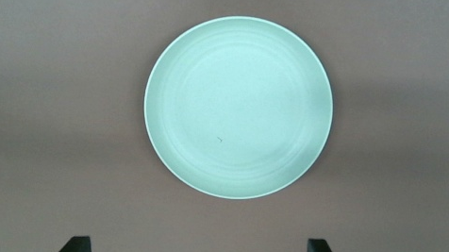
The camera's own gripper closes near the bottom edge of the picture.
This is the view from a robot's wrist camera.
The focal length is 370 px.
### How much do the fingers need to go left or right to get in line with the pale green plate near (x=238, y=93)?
Right by 0.027 m.

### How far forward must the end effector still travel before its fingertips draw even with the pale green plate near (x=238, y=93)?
0.295 m.

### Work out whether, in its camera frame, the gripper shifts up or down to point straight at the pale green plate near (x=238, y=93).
Up.

